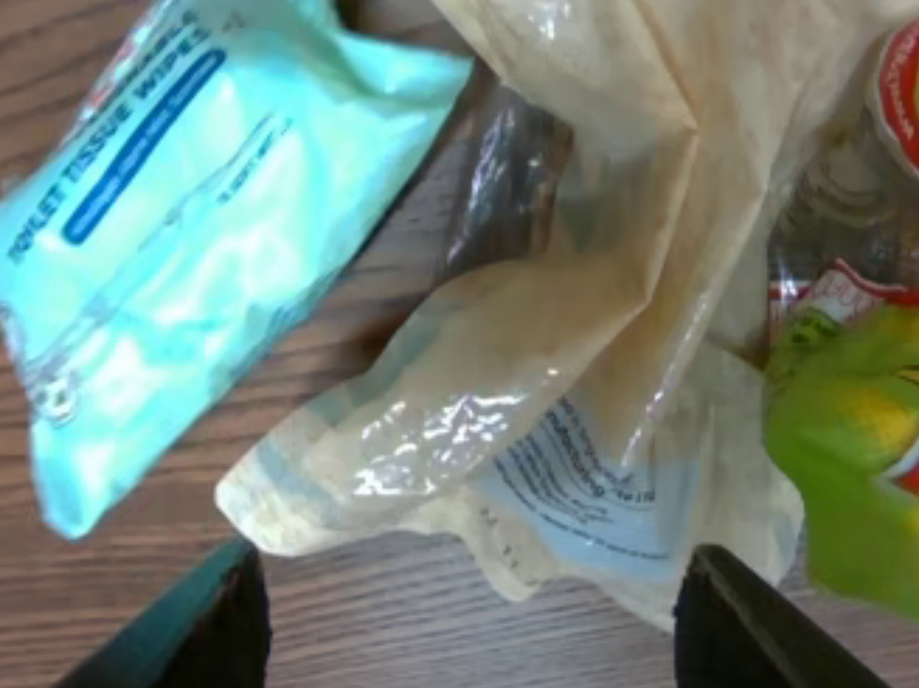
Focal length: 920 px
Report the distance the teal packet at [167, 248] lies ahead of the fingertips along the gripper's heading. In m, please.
About 0.087 m.
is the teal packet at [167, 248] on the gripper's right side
No.
